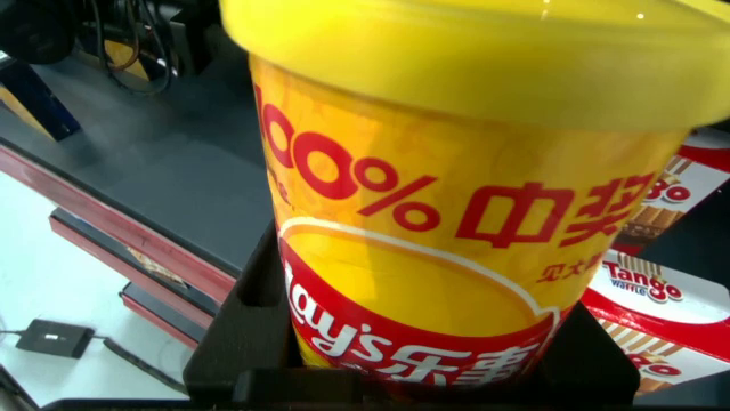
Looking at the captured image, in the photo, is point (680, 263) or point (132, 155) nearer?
point (680, 263)

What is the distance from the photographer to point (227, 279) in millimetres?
384

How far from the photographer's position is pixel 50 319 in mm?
1377

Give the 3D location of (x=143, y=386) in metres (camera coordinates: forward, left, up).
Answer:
(1.240, 0.740, -0.611)

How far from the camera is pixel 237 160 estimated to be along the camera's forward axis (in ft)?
1.58

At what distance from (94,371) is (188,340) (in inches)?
15.29

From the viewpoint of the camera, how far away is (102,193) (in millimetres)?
448

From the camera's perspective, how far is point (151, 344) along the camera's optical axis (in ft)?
4.29

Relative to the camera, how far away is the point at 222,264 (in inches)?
15.38

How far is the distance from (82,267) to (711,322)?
6.045ft

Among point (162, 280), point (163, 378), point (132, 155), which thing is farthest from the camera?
point (163, 378)

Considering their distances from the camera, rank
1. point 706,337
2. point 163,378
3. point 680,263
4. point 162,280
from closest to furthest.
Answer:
point 706,337
point 680,263
point 162,280
point 163,378

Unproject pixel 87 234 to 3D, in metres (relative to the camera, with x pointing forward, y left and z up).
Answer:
(0.945, 0.707, -0.077)

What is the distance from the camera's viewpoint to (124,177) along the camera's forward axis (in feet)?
1.52

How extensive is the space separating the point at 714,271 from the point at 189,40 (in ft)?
1.82

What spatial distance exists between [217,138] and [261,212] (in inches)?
6.05

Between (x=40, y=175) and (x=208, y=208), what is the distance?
24.7 centimetres

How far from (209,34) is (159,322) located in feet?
3.90

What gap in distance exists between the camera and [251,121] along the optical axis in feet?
1.74

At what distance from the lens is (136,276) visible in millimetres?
891

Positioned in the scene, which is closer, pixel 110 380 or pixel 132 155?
pixel 132 155

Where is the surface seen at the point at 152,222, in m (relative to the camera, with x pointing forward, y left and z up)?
(0.422, 0.240, -0.020)
